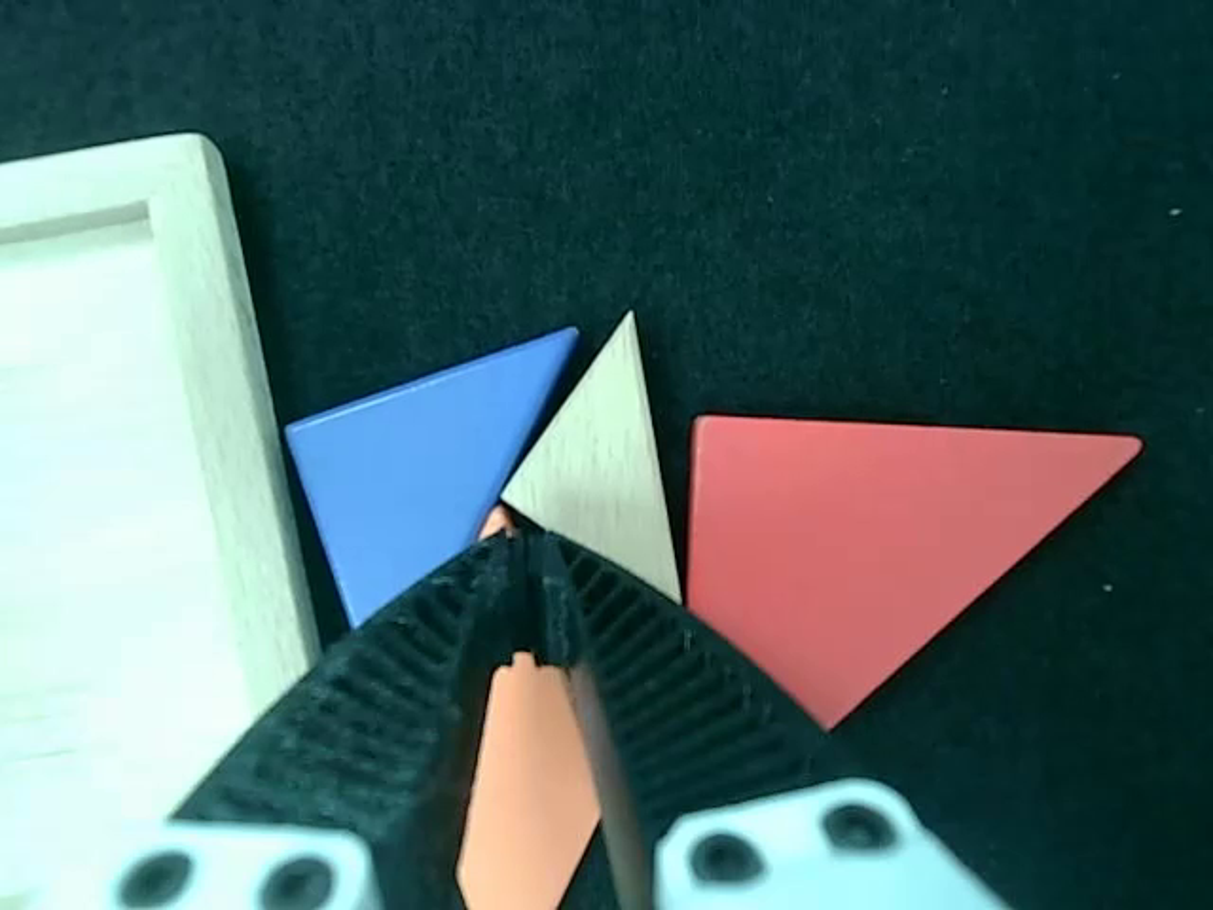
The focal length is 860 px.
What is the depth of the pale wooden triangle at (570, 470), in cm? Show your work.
Physical span ≈ 2.3 cm
Opposite edges: (508, 481), (656, 456)
Apparent span = √((656 − 508)² + (481 − 456)²) = 150 px
Distance = focal length × physical span / apparent span = 860 × 2.3 / 150 = 13.2 cm
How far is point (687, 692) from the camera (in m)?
0.098
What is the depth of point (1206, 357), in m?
0.138
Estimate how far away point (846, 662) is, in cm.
13.1
